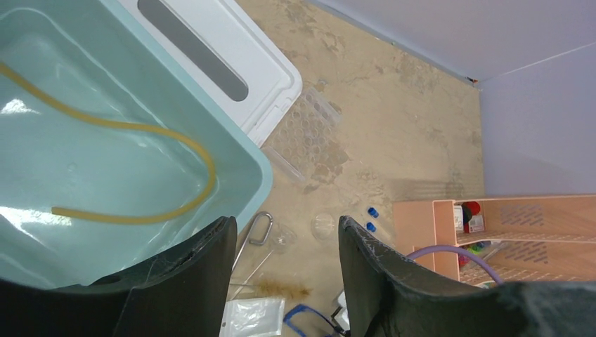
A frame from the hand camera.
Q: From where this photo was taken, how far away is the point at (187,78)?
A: 10.0 in
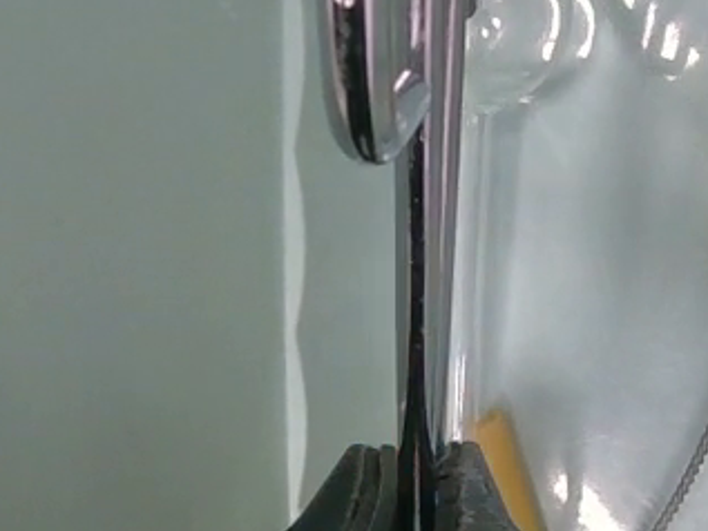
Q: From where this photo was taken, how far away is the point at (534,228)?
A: 7.1 in
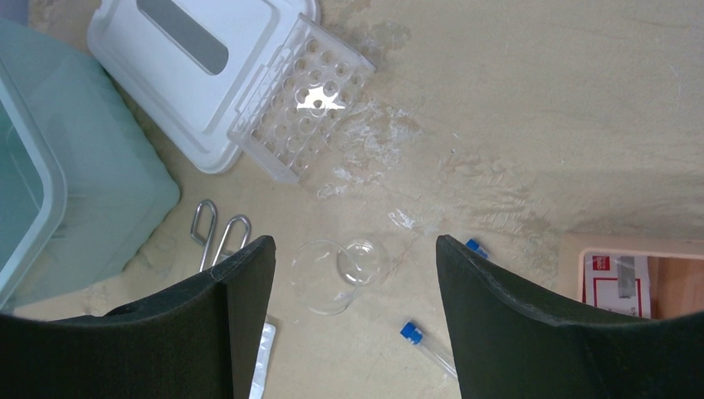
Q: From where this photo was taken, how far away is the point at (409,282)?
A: 12.4 in
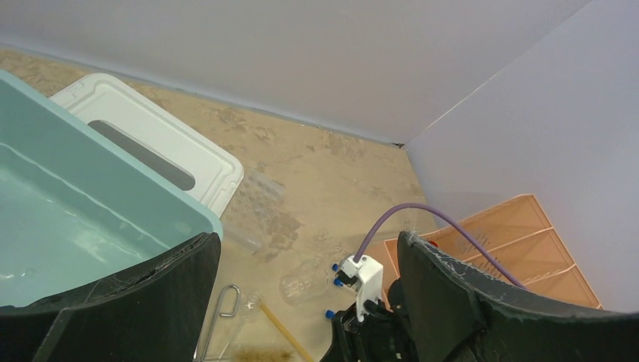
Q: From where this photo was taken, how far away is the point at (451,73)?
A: 32.0 in
